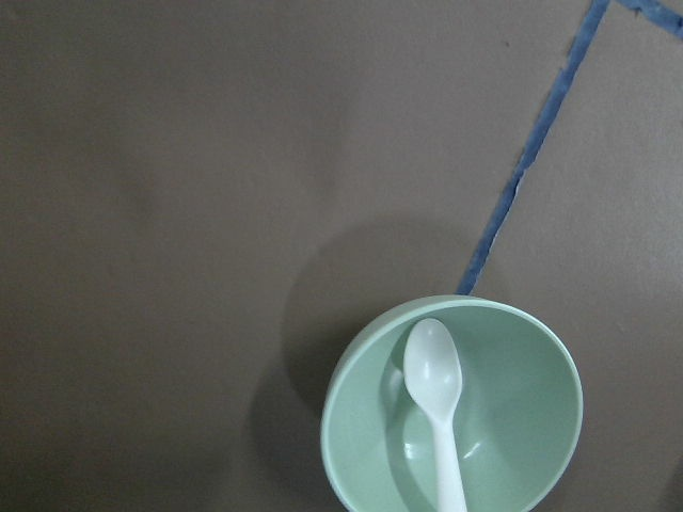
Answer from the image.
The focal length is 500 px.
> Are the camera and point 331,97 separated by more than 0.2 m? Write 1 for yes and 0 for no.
1
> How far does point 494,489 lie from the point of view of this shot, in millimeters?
282 mm.
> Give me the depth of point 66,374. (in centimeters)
26.8 cm.
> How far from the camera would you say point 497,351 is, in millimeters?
276 mm.
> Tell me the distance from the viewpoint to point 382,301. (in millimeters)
284 mm.
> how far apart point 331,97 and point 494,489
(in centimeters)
23.4 cm.
